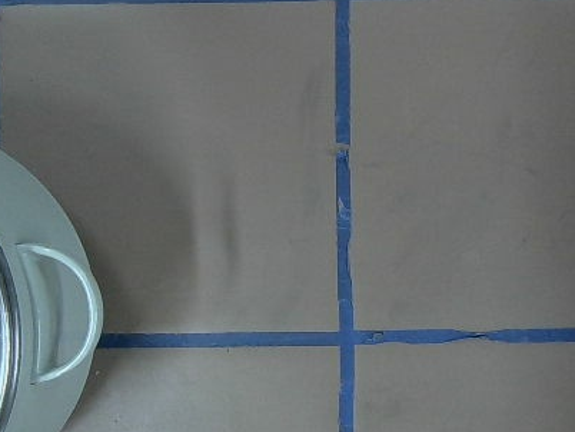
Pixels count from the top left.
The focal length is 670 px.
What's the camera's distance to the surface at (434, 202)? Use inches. It's 18.0in away.
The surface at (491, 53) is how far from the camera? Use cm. Around 45.9cm.
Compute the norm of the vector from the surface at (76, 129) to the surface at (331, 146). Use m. The distance is about 0.176m.
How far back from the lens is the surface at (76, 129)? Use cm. Approximately 46.7cm.
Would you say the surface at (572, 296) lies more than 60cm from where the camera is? no
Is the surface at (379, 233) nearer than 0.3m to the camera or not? no
